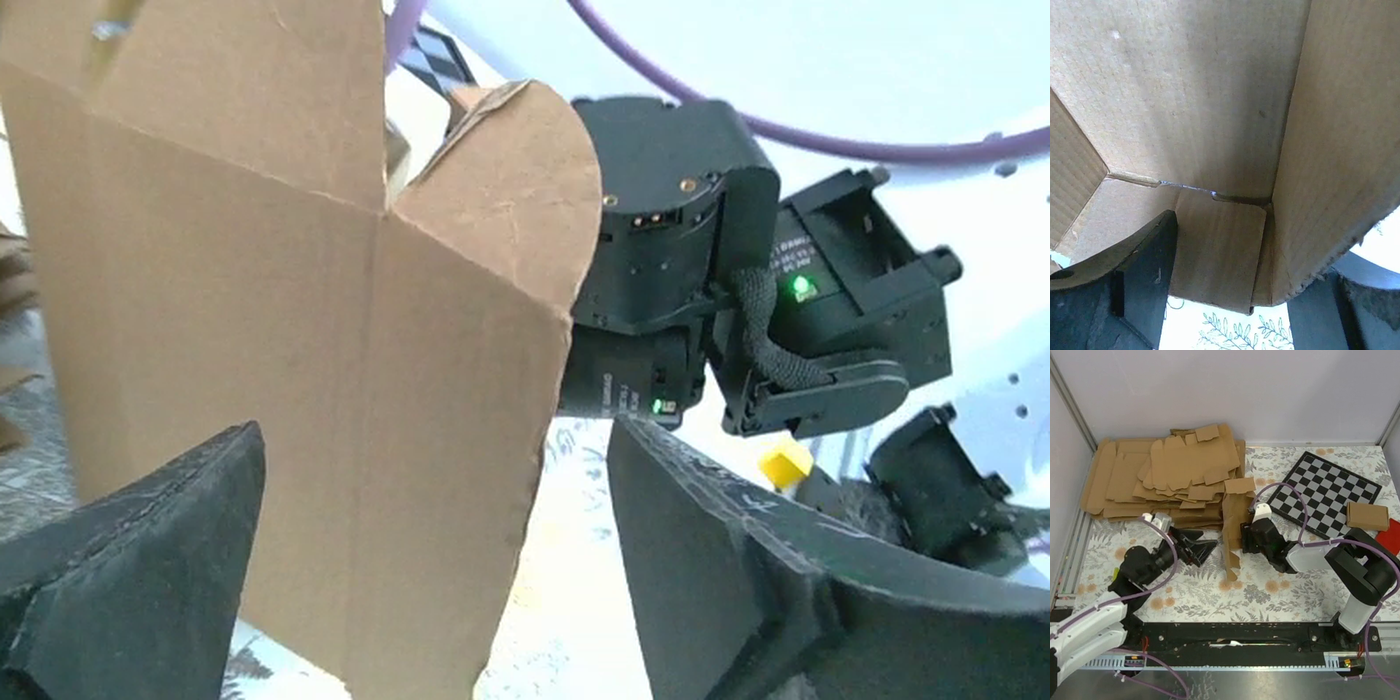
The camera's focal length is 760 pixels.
Should the hand be moved left or right to match up with the box @ column 280, row 262?

left

